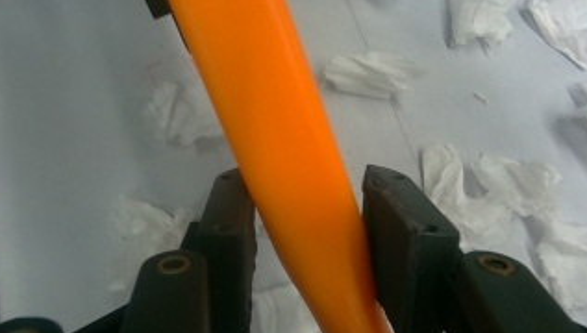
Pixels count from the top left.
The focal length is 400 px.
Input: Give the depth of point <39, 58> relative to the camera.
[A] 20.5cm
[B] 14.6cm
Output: [A] 20.5cm
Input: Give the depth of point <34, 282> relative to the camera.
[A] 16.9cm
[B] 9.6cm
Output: [A] 16.9cm
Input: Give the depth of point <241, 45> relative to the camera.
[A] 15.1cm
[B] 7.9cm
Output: [B] 7.9cm
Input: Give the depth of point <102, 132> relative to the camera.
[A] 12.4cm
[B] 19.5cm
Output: [B] 19.5cm
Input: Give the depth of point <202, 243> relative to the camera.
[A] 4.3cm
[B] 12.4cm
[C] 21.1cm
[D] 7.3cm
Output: [D] 7.3cm
